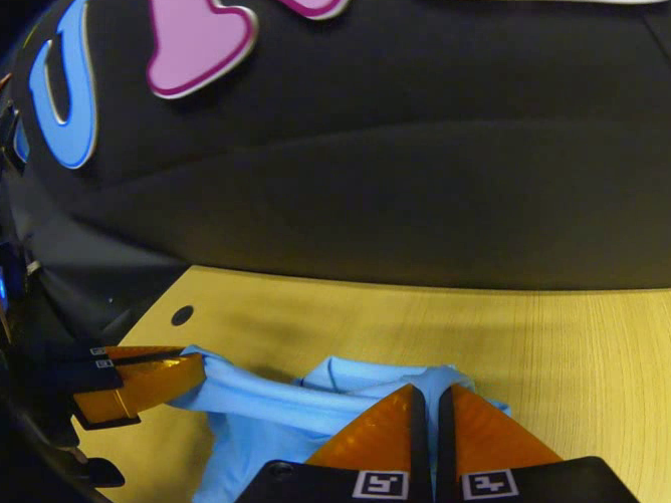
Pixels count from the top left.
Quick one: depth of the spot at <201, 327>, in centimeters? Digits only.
48.6
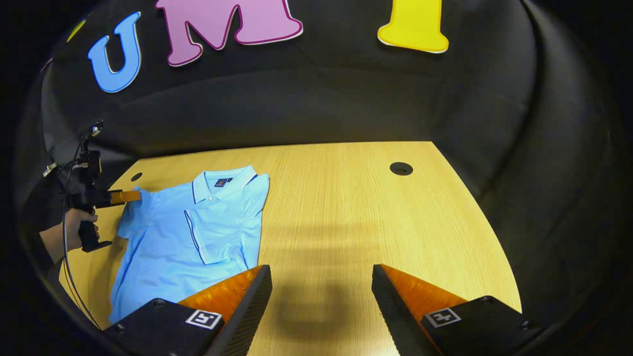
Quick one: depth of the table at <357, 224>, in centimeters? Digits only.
33.2
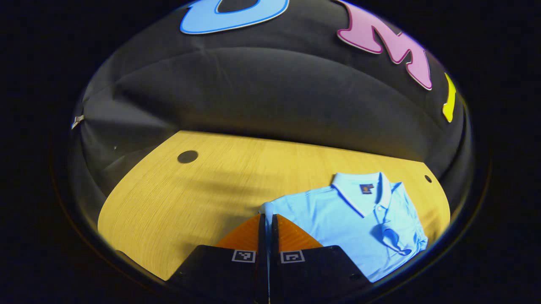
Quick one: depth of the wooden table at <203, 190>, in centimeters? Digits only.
22.0
